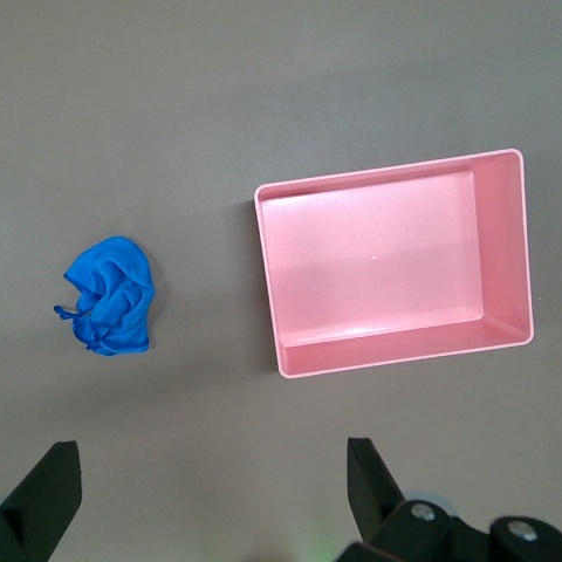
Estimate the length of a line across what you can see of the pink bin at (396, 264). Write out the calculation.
Actual size ≈ 33.2 cm
Edges: (267, 282), (526, 245)
Apparent size = sqrt((526 - 267)^2 + (282 - 245)^2) = 262 px
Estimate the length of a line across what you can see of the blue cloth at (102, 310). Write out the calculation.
Actual size ≈ 16.5 cm
Edges: (98, 353), (111, 238)
Apparent size = sqrt((111 - 98)^2 + (353 - 238)^2) = 116 px
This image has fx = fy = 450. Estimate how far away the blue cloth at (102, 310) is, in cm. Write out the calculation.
Distance from the camera = focal length * actual size / apparent size = 450 * 16.5 / 116 = 64.0 cm
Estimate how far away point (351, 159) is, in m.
0.624
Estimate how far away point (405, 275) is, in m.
0.645
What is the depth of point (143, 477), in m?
0.694
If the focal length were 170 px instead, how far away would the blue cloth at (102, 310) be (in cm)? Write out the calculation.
Distance from the camera = focal length * actual size / apparent size = 170 * 16.5 / 116 = 24.2 cm
